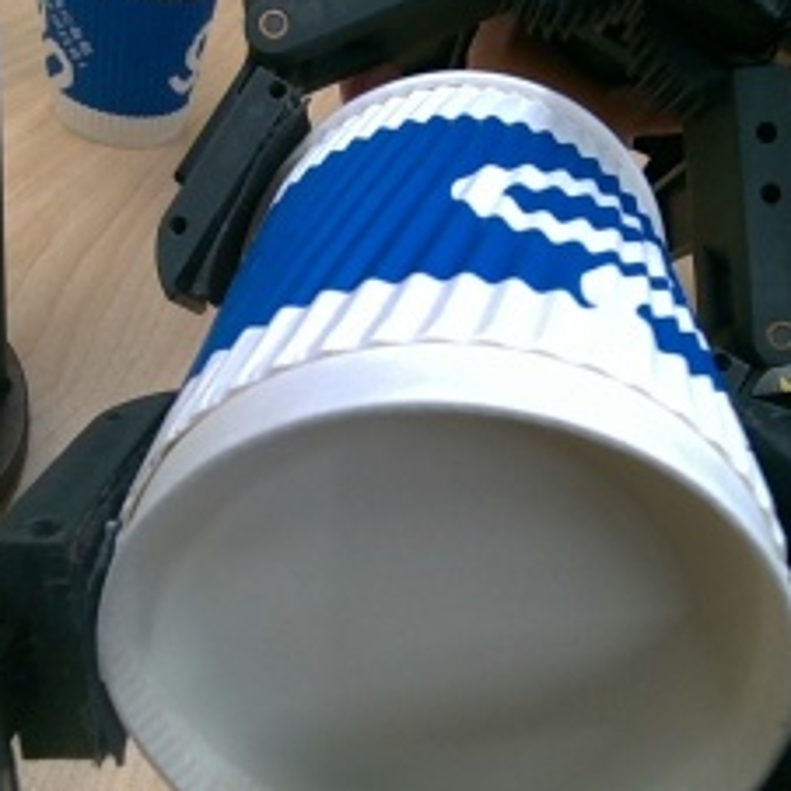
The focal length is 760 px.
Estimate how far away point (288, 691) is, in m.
0.073
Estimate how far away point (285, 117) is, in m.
0.117
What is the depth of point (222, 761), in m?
0.078
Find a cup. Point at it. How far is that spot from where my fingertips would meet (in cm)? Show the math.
Where the fingertips would meet: pixel (430, 443), depth ≈ 11.2 cm
Cup: pixel (449, 607), depth ≈ 6.8 cm
Forward = object depth - fingertip depth = 6.8 - 11.2 = -4.4 cm
Right of the fingertips ≈ -0.3 cm
Down from the fingertips ≈ 1.2 cm
Total distance = √(forward² + right² + down²) = √((-4.4)² + (-0.3)² + 1.2²) = 4.6 cm
